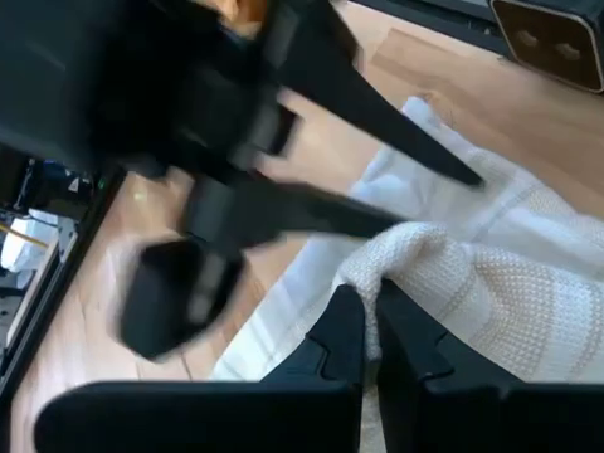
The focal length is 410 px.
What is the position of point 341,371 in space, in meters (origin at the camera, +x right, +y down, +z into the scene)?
(0.006, 0.022, 0.060)

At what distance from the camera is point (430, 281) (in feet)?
0.38

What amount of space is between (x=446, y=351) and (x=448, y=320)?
0.185 ft

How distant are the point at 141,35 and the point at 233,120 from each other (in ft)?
0.12

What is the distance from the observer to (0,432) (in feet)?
2.08

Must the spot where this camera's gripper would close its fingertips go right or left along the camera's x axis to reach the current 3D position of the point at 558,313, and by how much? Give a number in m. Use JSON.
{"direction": "right", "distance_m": 0.064}

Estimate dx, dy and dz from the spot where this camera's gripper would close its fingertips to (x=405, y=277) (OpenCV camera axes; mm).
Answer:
(12, -6, 5)

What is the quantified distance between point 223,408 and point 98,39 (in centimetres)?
9.5

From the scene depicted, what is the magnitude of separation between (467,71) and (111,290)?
444 mm

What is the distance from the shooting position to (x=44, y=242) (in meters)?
0.66

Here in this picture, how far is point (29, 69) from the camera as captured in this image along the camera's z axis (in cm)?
9.6

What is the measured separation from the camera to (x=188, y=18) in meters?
0.14

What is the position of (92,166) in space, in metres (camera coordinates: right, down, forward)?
(-0.054, -0.015, 0.109)

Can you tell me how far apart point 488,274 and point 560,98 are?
9.9cm

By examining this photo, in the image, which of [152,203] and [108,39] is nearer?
[108,39]

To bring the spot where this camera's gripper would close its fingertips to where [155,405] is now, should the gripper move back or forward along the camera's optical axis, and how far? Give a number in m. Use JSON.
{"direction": "back", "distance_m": 0.072}

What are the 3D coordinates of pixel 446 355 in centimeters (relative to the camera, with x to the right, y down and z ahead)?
(2.3, 2.1, 6.4)

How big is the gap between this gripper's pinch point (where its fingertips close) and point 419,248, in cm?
2.3

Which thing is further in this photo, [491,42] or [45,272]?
[45,272]

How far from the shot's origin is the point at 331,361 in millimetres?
63

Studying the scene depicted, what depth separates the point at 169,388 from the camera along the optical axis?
3.6cm

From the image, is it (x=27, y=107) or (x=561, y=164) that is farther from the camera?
(x=561, y=164)

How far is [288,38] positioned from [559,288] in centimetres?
11.8

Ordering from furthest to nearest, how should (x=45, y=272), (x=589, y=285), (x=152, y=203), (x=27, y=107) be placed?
(x=45, y=272), (x=152, y=203), (x=589, y=285), (x=27, y=107)

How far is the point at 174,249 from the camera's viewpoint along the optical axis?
160 mm

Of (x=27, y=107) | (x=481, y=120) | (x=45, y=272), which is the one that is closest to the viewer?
(x=27, y=107)

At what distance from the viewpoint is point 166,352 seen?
0.520ft
